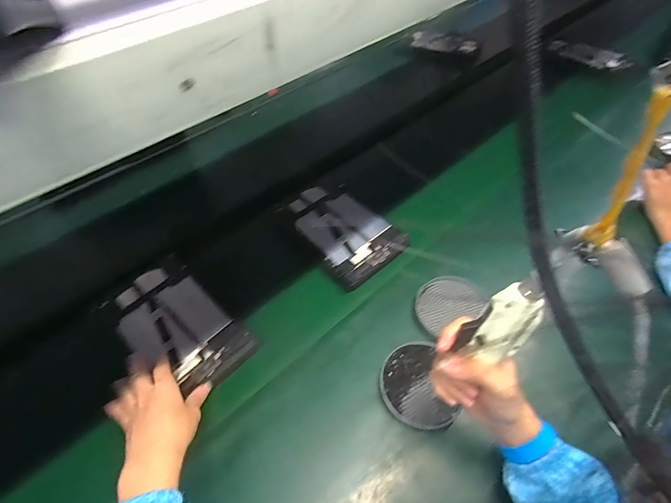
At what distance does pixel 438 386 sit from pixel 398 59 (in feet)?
3.84

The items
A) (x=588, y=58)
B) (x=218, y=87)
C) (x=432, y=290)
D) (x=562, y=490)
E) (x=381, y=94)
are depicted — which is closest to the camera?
(x=218, y=87)

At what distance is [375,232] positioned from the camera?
65.9cm

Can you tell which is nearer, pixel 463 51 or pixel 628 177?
pixel 628 177

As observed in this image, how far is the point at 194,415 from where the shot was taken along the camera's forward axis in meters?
0.43

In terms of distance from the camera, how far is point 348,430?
0.47 meters

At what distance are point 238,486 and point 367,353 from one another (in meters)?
0.23

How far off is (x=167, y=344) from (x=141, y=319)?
6.6 centimetres

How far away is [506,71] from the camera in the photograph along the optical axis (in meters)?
1.08

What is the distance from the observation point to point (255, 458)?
45.6cm

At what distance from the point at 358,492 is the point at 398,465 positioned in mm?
58

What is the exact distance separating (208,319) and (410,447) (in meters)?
0.35

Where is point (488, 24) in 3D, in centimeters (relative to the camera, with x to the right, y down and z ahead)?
(43.6, -64.7, 103.2)

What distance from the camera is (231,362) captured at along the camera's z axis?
530mm

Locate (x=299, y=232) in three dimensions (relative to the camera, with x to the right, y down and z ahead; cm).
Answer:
(-6.6, -3.6, 67.4)

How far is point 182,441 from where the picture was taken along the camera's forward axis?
394mm

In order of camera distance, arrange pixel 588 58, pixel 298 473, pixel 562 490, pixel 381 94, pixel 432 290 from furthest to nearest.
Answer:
pixel 381 94 > pixel 588 58 > pixel 432 290 > pixel 298 473 > pixel 562 490

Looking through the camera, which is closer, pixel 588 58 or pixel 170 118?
pixel 170 118

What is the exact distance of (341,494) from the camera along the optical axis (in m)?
0.44

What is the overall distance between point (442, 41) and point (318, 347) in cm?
106.7

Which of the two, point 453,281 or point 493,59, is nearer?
point 453,281

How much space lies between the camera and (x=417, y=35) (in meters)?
1.16

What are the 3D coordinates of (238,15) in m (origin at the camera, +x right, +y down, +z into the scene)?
(-0.053, -0.130, 0.199)
